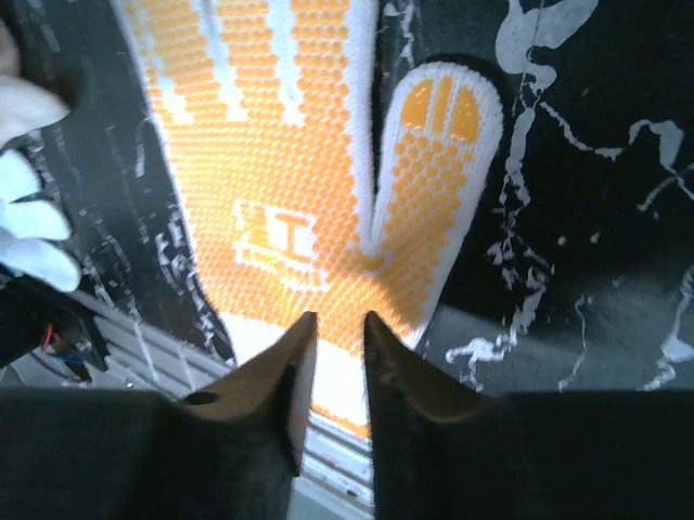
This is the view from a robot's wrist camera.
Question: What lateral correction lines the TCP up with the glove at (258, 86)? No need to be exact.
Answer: 3 cm left.

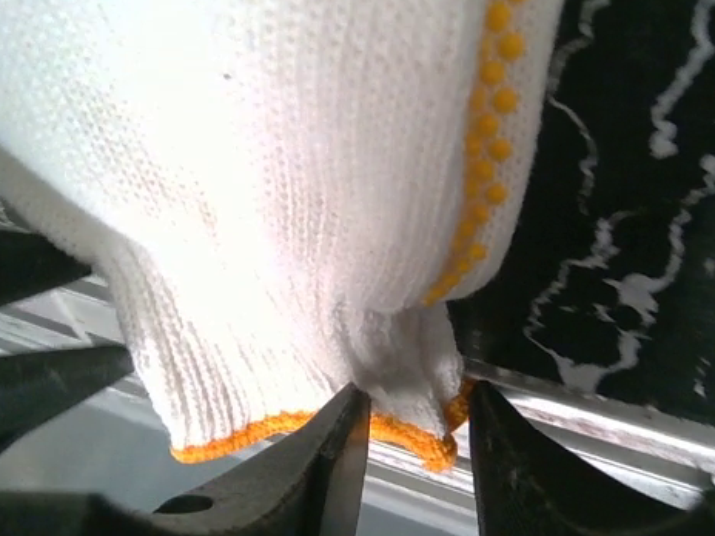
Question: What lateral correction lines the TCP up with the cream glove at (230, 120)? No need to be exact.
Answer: 3 cm left.

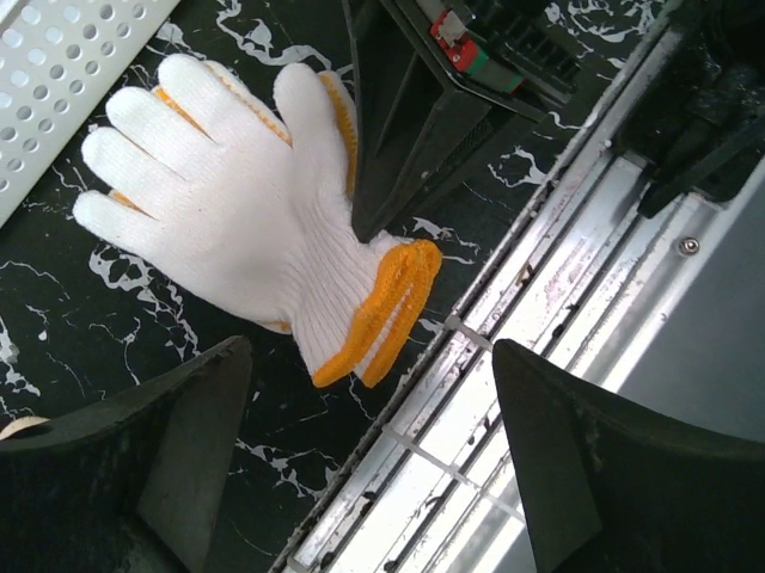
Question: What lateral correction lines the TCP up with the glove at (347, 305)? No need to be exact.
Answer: 1 cm left.

